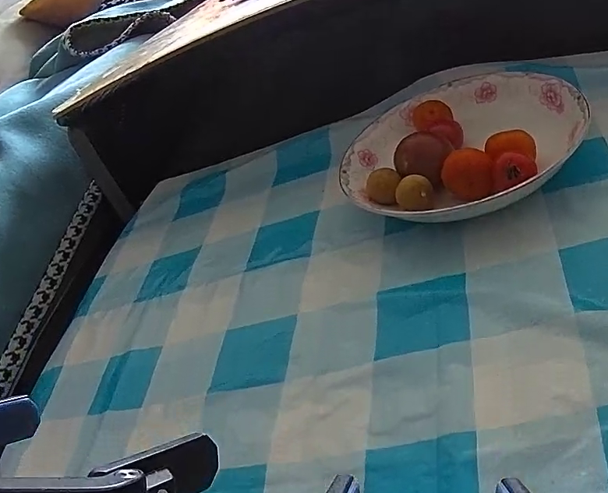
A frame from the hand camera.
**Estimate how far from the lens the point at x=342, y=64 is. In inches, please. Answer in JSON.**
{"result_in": 20.5}

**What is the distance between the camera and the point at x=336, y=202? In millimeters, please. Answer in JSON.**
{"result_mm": 467}

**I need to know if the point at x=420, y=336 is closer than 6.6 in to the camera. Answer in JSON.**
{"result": false}

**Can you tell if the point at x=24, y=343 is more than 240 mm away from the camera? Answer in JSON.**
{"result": true}

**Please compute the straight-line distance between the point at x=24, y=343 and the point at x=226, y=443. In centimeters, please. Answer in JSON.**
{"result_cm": 30.0}

